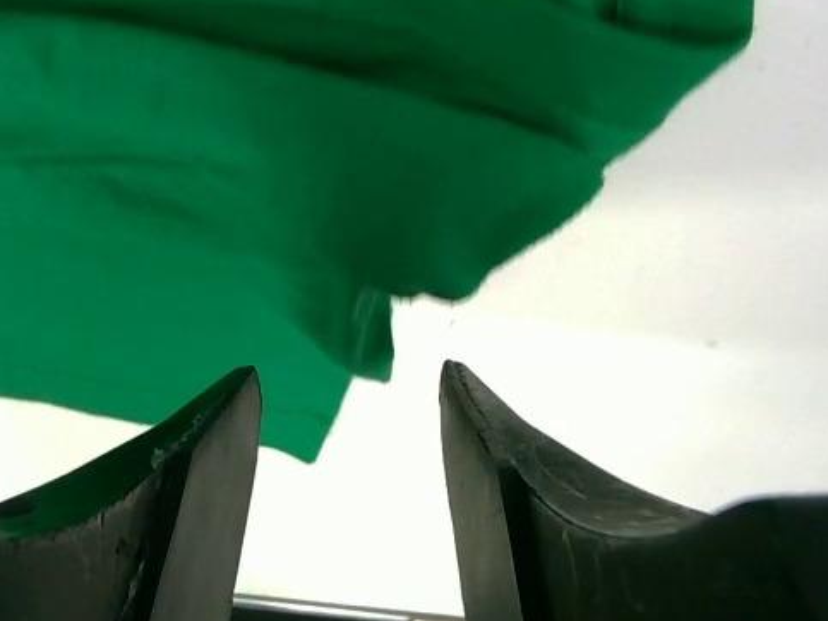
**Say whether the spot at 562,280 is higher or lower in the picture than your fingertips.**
In the picture, the spot at 562,280 appears higher than the fingertips.

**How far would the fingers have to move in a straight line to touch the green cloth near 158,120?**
Around 7.6 cm, I'd say.

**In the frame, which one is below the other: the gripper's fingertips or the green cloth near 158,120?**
In the frame, the gripper's fingertips are below the green cloth near 158,120.

